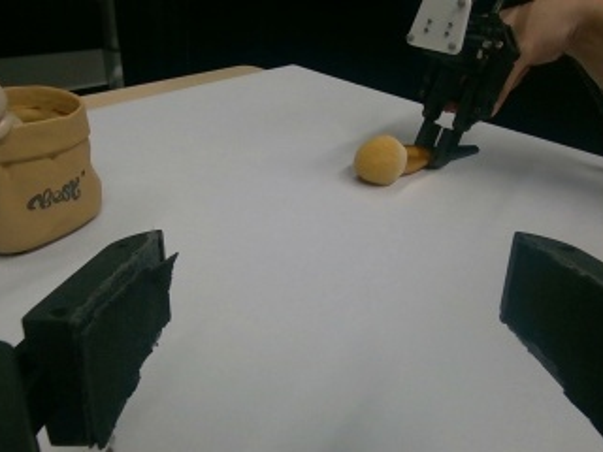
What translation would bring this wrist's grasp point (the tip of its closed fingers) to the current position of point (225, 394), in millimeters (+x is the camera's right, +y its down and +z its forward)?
(-44, 70, 74)

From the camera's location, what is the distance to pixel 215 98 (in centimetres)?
52.0

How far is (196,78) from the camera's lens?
637 mm

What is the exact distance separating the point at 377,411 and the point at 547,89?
110.4 cm

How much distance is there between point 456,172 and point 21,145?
0.37 m

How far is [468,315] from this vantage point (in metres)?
0.25

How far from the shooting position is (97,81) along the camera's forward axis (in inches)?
68.91

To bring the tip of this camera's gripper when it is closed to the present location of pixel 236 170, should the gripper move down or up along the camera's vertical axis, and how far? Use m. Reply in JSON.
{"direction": "up", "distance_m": 0.057}

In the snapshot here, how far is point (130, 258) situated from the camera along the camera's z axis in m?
0.08

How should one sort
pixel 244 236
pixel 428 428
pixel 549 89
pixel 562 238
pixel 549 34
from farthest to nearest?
pixel 549 89
pixel 549 34
pixel 562 238
pixel 244 236
pixel 428 428

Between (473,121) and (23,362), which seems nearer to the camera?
(23,362)

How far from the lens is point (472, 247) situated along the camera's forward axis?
311 mm

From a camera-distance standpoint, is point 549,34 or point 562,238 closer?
point 562,238

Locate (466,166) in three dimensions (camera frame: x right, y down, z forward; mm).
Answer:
(175, -63, 436)

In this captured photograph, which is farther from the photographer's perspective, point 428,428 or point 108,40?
point 108,40

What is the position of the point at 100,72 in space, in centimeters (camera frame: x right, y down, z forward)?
(-86.4, -66.1, 174.4)

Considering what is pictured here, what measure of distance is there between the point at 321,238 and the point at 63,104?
0.638 feet

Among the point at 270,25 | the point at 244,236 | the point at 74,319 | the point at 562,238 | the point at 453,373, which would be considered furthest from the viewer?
the point at 270,25

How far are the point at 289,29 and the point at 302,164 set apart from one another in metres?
1.21

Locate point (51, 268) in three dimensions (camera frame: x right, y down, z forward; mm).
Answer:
(-148, 25, 240)

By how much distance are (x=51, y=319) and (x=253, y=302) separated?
7.07 inches

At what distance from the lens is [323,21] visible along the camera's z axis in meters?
1.32

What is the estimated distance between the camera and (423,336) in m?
0.23

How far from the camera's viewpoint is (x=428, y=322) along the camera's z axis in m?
0.24

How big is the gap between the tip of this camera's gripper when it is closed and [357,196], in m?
0.25

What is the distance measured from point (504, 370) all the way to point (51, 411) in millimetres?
220

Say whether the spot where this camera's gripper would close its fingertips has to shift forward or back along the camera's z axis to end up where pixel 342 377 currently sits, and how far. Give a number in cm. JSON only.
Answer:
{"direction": "forward", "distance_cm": 8.9}
